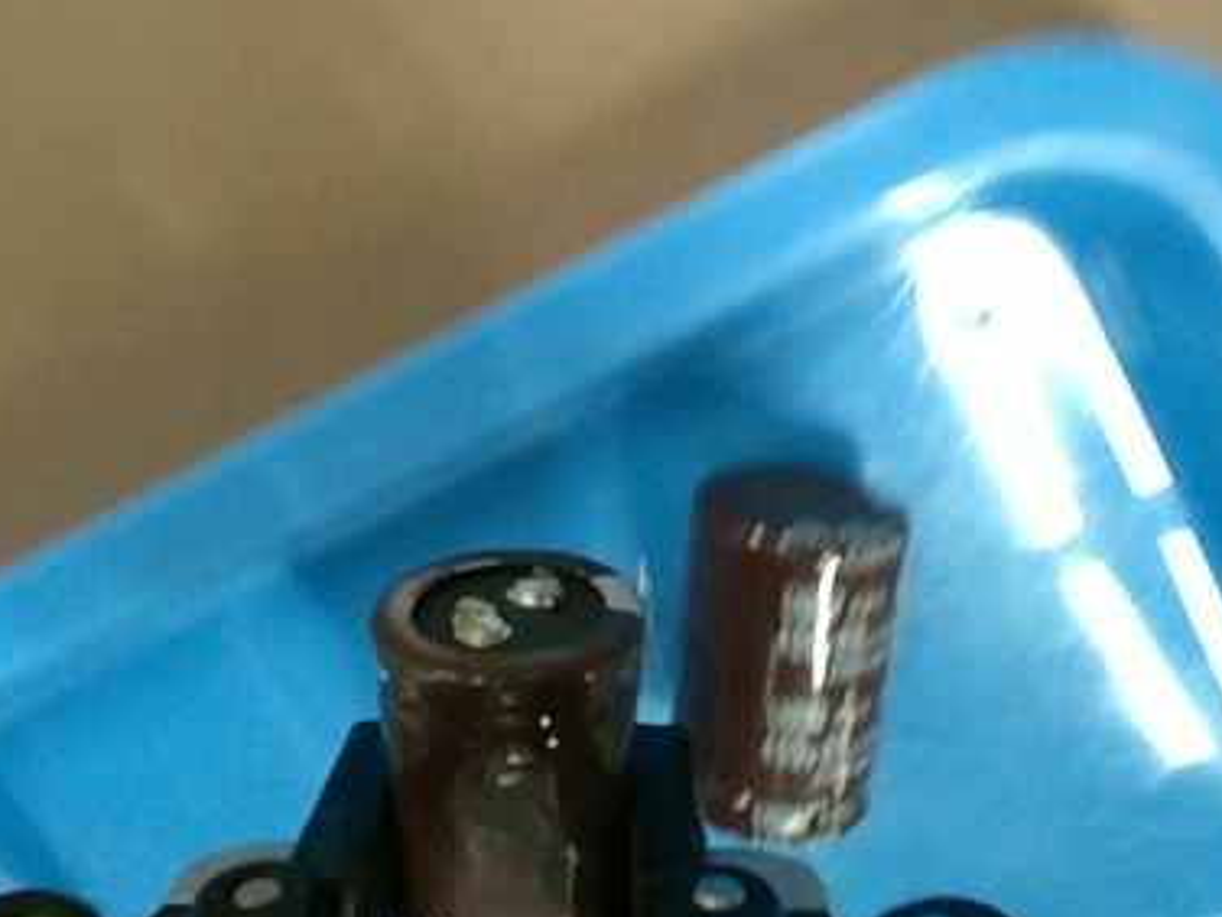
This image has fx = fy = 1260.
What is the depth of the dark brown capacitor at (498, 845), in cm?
13.5
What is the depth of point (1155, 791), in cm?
19.8
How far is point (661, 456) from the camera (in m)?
0.19
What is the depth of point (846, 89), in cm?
17.3
